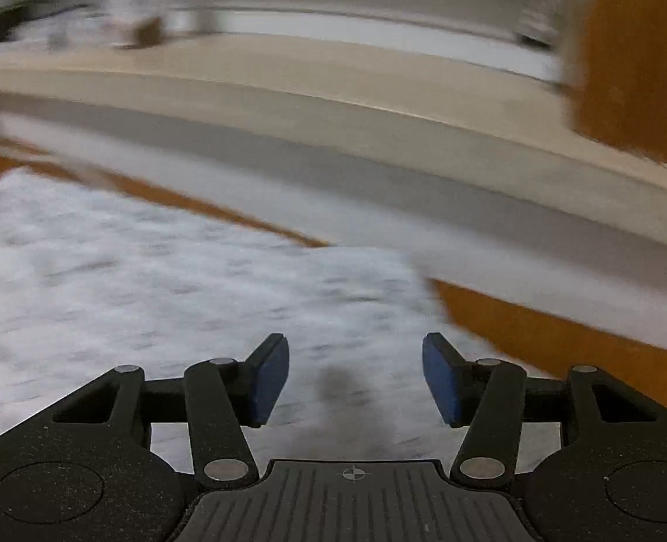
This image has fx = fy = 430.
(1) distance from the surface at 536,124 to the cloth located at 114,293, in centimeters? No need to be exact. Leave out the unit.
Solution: 23
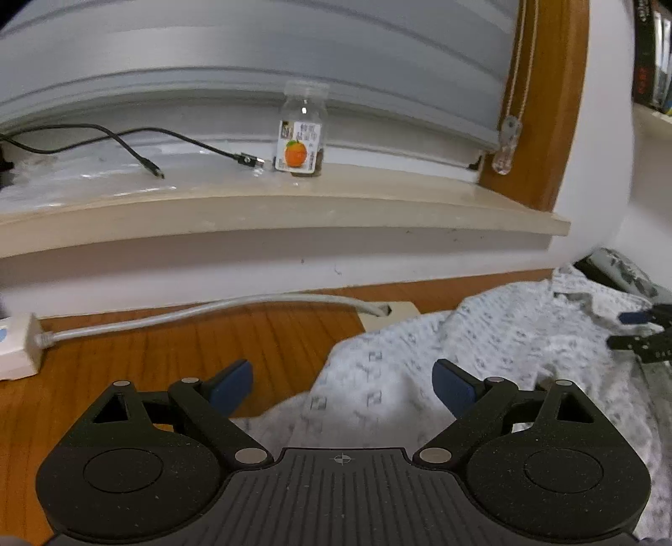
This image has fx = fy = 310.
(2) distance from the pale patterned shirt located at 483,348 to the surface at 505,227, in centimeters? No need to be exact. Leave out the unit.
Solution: 17
